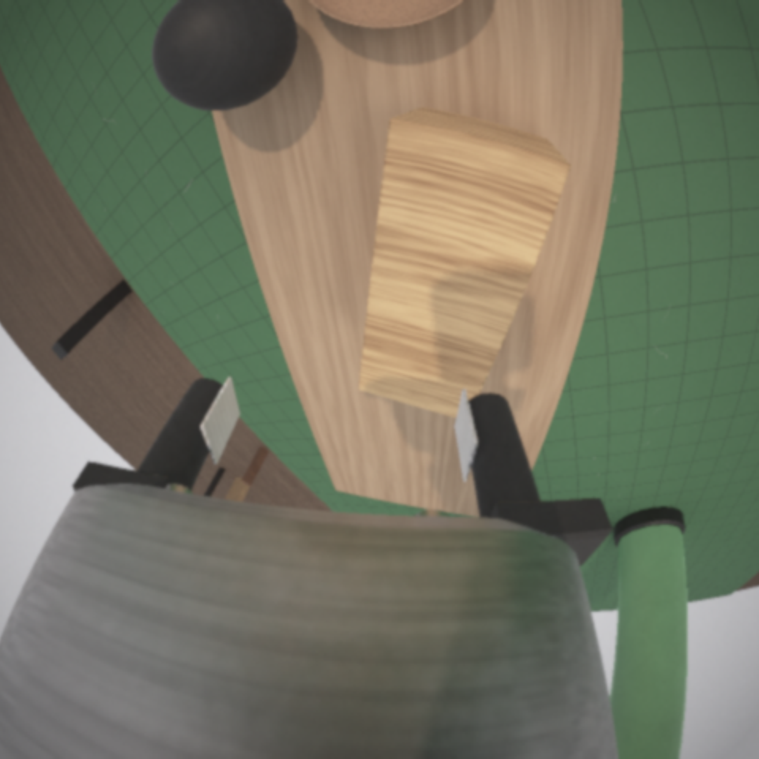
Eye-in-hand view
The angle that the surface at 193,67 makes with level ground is 21 deg.
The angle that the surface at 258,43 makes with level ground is 61 deg.
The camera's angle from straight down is 48 deg.
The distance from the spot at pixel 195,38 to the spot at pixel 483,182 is 0.122 m.
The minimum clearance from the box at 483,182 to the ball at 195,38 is 0.059 m.
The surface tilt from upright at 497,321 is 90 deg.
